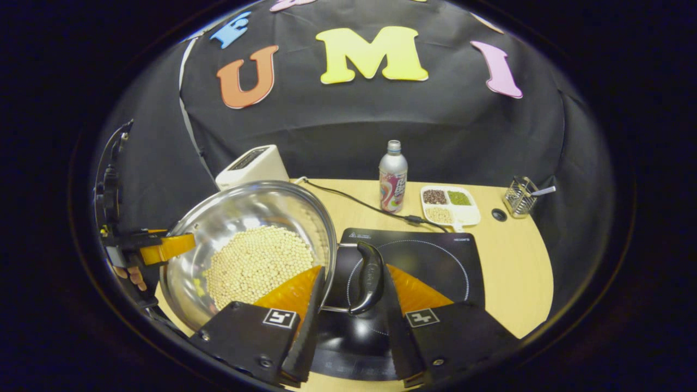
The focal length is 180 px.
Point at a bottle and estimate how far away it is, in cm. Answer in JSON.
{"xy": [393, 162], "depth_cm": 36.1}
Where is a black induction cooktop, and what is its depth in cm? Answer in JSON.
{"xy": [436, 256], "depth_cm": 26.7}
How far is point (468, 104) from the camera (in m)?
0.41
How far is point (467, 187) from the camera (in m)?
0.49
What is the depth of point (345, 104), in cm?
52.2
